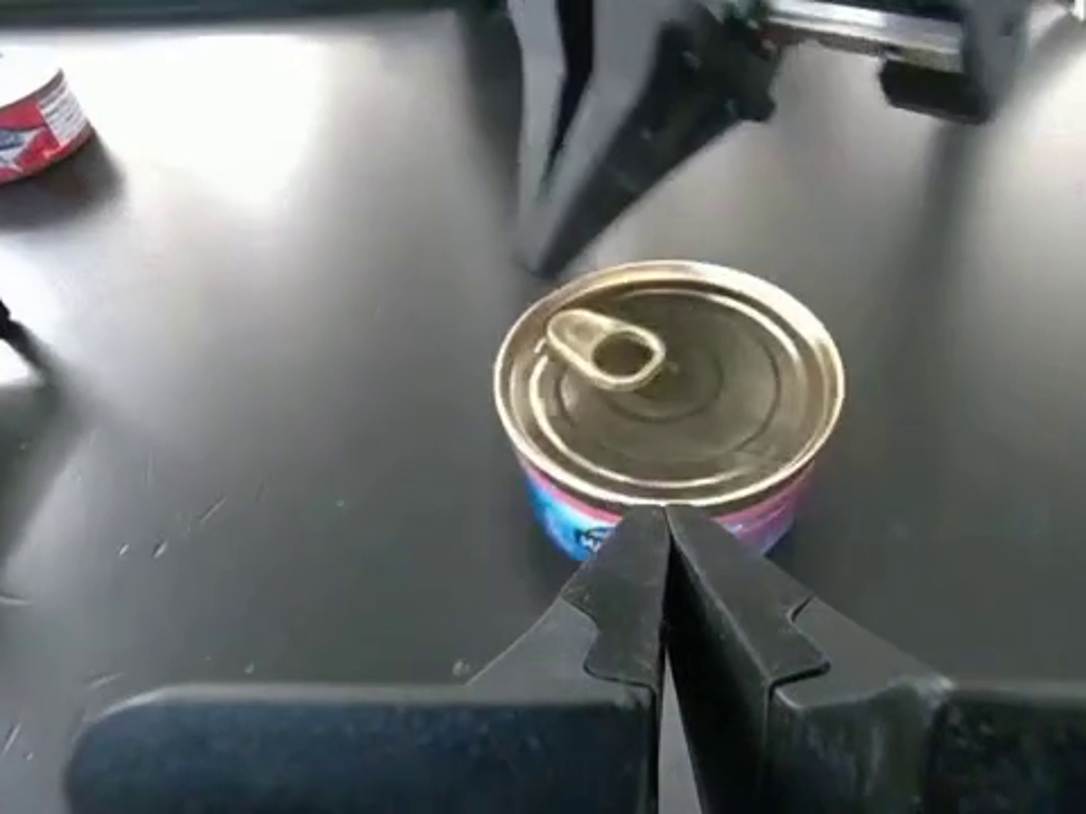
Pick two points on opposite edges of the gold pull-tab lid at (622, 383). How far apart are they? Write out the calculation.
Actual size ≈ 8.0 cm
Edge pixels: (493, 378), (842, 393)
Size in pixels = √((842 − 493)² + (393 − 378)²) = 349 px
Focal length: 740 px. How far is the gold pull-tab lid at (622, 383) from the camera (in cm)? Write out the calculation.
Distance from the camera = focal length × actual size / size in pixels = 740 × 8.0 / 349 = 17.0 cm
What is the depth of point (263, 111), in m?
0.388
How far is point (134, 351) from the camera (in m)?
0.260
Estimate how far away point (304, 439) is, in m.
0.228
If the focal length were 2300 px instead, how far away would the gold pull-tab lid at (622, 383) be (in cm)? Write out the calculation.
Distance from the camera = focal length × actual size / size in pixels = 2300 × 8.0 / 349 = 52.7 cm
